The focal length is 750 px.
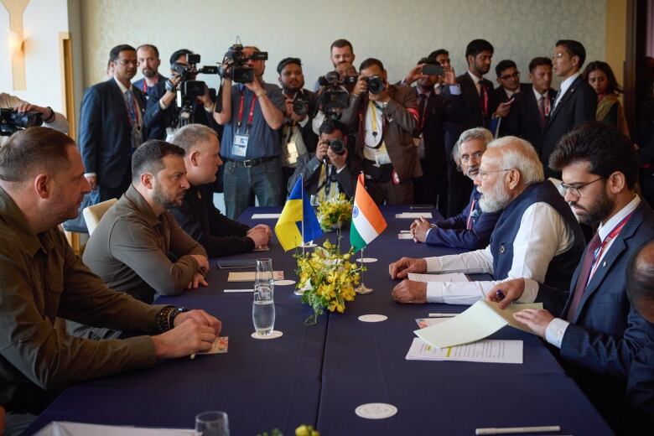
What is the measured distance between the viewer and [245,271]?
3.33 m

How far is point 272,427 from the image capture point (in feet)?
5.32

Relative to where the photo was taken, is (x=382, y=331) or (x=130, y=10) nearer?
(x=382, y=331)

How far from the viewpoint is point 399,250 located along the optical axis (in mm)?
3768

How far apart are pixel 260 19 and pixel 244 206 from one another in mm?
2786

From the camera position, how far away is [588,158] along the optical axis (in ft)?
7.88

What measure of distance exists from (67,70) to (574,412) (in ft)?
23.4

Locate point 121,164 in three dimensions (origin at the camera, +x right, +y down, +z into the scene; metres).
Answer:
(-1.66, -0.43, 6.09)

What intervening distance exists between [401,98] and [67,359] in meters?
4.66

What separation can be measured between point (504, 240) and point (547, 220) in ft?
0.78

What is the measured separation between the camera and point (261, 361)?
6.71 feet

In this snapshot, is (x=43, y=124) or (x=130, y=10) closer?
(x=43, y=124)

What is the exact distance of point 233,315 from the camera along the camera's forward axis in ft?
8.32

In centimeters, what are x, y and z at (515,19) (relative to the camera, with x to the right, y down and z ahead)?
(201, -212, 806)

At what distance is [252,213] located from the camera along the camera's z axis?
5.31 m

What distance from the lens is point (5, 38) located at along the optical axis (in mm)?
7348

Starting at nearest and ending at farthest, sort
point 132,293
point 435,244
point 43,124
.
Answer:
point 132,293
point 435,244
point 43,124

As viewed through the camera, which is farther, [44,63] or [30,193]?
[44,63]

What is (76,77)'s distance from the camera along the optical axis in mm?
7879

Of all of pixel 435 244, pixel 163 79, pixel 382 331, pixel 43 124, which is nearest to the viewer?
pixel 382 331

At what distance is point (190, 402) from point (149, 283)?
1181 millimetres

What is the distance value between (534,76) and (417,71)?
1273 millimetres

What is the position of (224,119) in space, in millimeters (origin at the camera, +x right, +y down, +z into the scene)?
(-851, -816, 6238)
